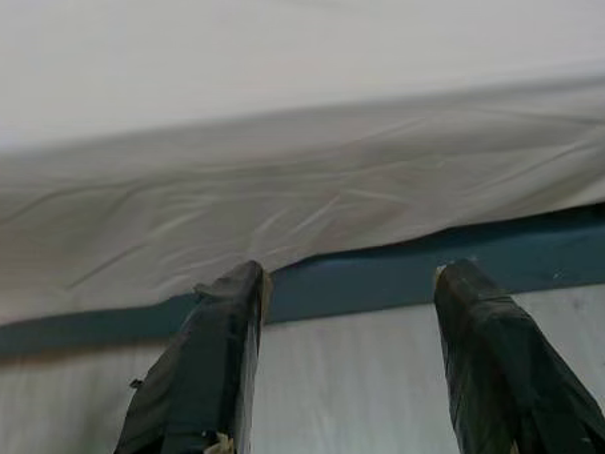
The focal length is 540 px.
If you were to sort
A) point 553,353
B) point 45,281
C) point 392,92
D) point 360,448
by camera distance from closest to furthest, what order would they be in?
1. point 553,353
2. point 392,92
3. point 45,281
4. point 360,448

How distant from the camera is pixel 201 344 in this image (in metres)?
0.073

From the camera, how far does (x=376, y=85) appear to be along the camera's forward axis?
458 mm

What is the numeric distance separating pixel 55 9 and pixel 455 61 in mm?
389

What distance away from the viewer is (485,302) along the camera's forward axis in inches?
3.37

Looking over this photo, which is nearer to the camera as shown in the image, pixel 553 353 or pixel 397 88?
pixel 553 353

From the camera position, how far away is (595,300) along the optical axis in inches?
32.61

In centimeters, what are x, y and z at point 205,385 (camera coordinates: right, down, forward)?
(-1.2, 2.0, 6.8)

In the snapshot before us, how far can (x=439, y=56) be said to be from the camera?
0.473m

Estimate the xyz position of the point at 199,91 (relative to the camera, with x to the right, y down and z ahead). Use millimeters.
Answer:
(-89, -117, 464)

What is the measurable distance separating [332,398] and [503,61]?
486mm

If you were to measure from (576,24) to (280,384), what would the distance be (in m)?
0.561

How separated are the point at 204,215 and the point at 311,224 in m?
0.107

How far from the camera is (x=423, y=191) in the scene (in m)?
0.531

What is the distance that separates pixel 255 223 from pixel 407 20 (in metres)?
0.237

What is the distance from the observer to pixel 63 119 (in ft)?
1.505

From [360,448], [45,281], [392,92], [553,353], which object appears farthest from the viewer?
[360,448]

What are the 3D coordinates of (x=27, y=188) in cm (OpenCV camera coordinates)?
(-24.1, -3.4, 47.0)

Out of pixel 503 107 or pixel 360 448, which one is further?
pixel 360 448

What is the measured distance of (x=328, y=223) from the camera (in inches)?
21.77

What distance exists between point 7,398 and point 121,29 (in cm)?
59.7

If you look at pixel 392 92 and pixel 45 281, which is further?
pixel 45 281

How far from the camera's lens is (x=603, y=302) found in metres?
0.825
